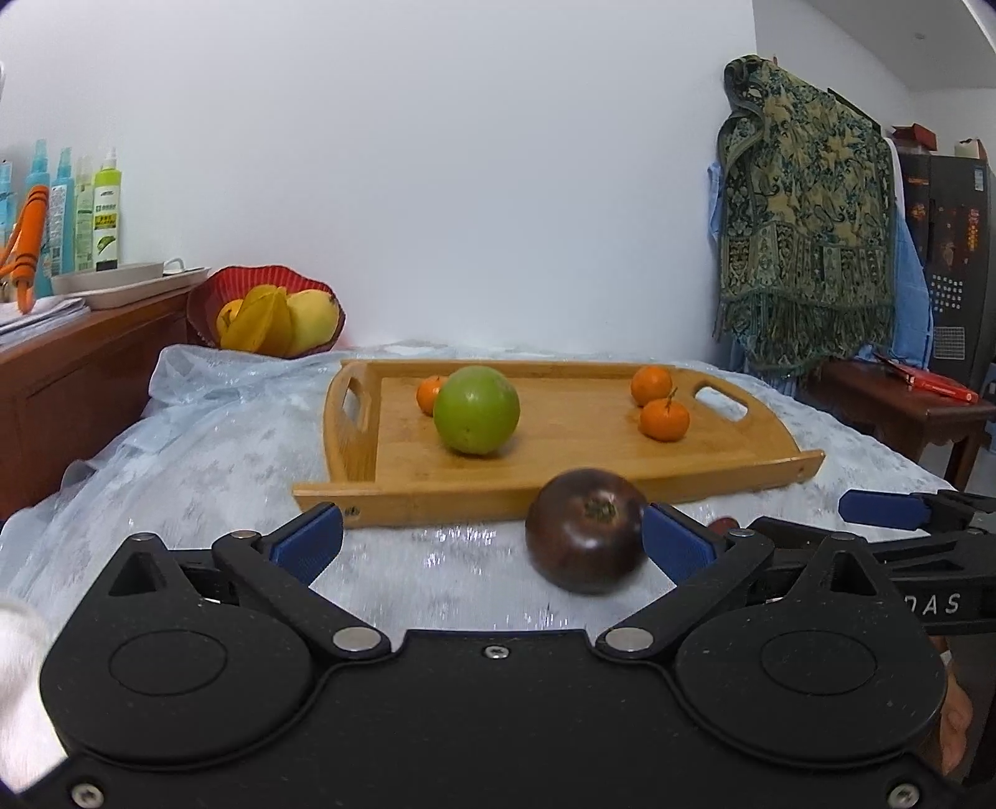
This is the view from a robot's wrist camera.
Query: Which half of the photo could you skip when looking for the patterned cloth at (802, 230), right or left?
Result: Left
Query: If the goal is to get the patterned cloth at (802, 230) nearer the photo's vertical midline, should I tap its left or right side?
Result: Right
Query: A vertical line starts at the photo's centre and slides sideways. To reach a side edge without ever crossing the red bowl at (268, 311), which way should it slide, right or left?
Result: Right
